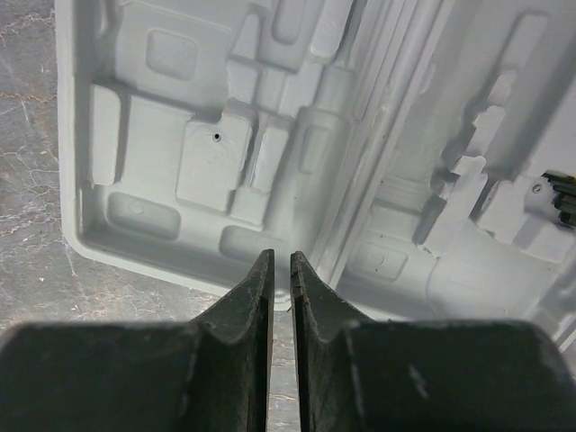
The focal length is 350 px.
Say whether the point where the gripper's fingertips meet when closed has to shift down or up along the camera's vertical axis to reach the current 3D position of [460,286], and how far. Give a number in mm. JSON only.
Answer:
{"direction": "down", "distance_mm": 20}

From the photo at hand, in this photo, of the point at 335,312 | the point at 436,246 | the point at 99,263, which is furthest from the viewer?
the point at 99,263

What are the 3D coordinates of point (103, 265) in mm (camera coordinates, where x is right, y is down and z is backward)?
(-106, 28, -203)

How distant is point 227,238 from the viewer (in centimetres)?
17.9

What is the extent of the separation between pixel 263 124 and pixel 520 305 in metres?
0.167

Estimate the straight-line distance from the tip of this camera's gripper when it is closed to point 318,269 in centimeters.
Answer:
2.6

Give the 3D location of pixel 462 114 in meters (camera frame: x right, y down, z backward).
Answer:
(0.075, -0.044, -0.150)

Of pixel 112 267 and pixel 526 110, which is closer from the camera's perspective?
pixel 526 110

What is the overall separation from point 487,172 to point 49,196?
22.0 centimetres

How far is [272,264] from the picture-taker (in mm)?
133

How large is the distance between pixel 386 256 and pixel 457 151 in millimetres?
62

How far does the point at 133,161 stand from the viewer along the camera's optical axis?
0.163 meters

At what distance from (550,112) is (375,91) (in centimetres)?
7.6

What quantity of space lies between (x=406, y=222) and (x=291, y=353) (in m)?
0.110

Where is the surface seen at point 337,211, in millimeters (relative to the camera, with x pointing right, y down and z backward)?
(22, -2, -152)

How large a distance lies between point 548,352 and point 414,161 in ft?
0.451

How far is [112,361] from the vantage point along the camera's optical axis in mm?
33

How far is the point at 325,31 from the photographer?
0.134m

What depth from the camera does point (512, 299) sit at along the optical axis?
0.618 ft

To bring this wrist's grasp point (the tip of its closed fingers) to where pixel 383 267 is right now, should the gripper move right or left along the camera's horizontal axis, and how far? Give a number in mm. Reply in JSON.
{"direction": "right", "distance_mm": 54}

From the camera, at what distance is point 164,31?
14.4 cm

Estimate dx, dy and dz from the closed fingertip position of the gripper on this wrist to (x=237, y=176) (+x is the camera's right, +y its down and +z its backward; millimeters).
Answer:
(-19, -35, -4)

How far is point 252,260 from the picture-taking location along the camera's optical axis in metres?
0.182

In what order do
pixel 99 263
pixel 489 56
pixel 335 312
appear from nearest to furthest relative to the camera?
pixel 335 312
pixel 489 56
pixel 99 263

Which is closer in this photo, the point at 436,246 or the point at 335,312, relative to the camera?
the point at 335,312

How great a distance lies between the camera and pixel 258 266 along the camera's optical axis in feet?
0.408
